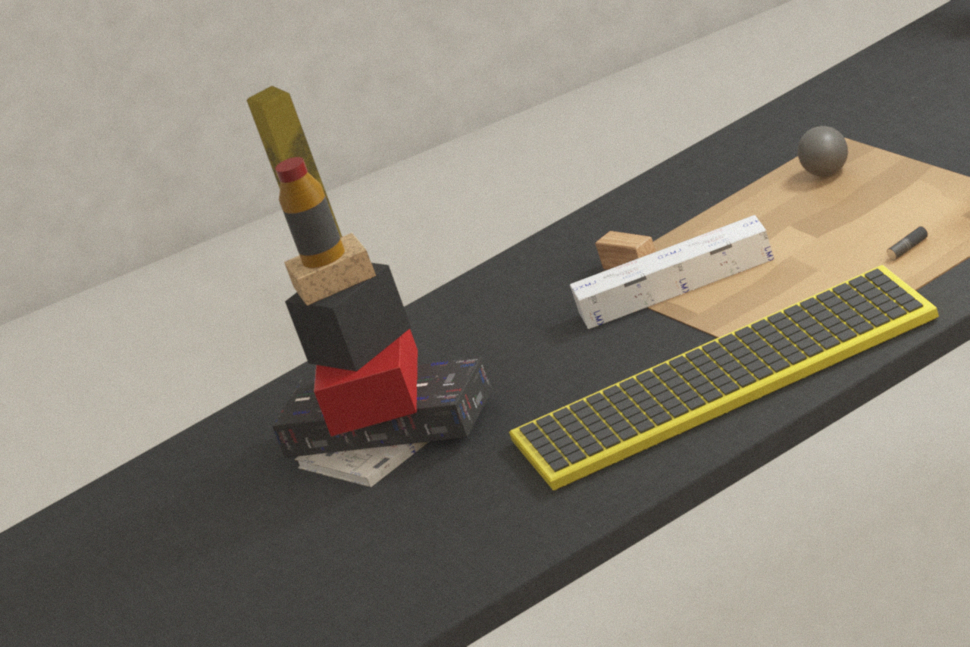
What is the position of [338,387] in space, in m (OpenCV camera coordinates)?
(-0.150, 0.066, 3.299)

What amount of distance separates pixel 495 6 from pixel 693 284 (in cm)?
294.1

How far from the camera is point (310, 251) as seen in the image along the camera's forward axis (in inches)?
129.30

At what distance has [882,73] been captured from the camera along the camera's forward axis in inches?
150.42

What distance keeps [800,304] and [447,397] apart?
1.244 ft

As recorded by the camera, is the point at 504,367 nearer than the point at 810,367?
No

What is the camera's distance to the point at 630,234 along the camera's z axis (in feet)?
11.69

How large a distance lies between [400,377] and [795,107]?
755 mm

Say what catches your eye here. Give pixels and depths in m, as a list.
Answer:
- ball (822,151): 3.586 m

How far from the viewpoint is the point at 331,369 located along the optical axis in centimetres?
333.2

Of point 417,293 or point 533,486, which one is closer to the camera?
point 533,486

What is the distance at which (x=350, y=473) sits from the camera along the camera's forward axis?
3.33 meters

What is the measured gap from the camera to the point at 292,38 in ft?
20.54

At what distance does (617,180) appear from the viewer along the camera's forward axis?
6024 mm

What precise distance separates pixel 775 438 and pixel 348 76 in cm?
325.7

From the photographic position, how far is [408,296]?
19.237ft

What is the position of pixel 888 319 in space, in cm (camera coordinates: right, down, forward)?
(40.8, -0.4, 325.3)

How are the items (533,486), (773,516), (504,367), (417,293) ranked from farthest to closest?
1. (417,293)
2. (773,516)
3. (504,367)
4. (533,486)
